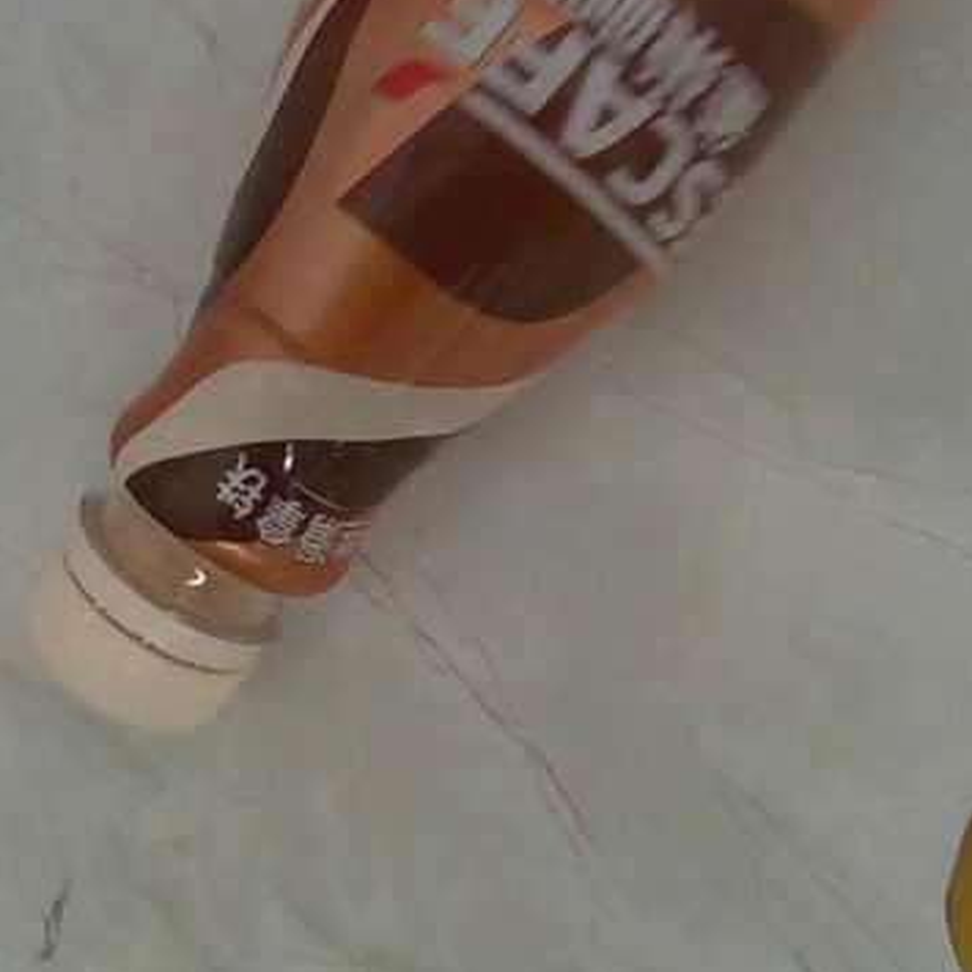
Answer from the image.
Input: distance gripper fingertips→the brown-orange labelled bottle seen at (553, 163) (cm)? Round it. Digits only.
Output: 7
